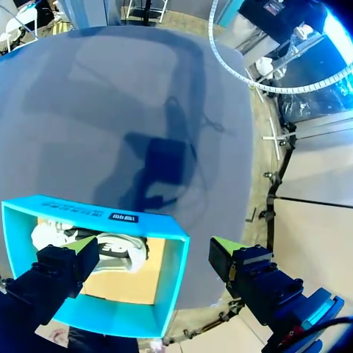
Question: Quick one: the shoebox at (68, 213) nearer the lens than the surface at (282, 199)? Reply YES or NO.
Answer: YES

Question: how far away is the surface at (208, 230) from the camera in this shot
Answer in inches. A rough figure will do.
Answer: Its depth is about 16 in.

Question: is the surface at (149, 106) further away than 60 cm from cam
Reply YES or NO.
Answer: NO

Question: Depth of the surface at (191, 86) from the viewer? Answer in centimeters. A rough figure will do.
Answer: The camera is 39 cm from the surface at (191, 86).

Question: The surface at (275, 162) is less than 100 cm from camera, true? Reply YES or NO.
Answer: NO

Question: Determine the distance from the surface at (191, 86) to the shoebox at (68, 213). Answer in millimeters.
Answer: That's roughly 439 mm.

